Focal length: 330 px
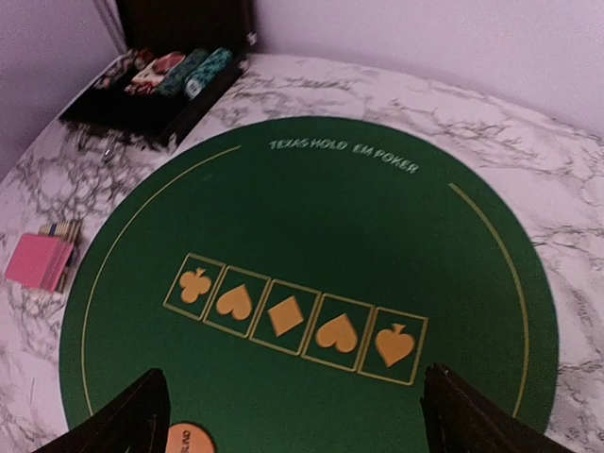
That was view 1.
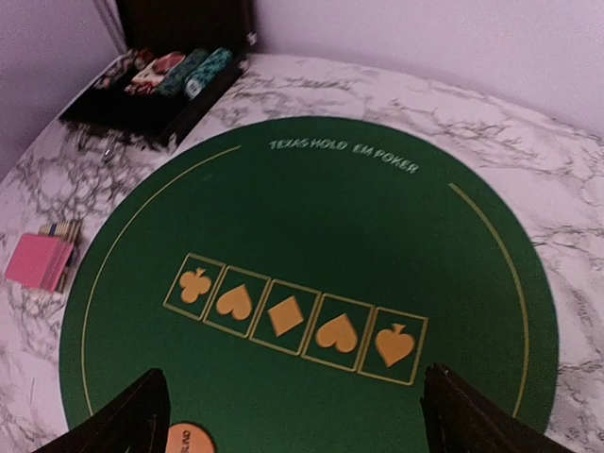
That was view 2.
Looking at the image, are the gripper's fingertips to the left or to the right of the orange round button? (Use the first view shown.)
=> right
